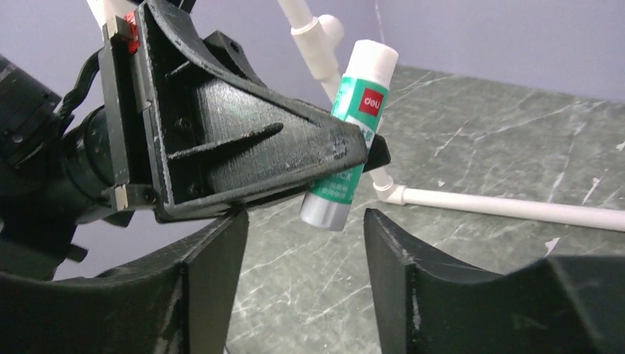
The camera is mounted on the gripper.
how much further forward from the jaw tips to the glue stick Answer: 1.0 inches
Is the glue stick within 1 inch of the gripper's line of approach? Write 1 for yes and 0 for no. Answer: 0
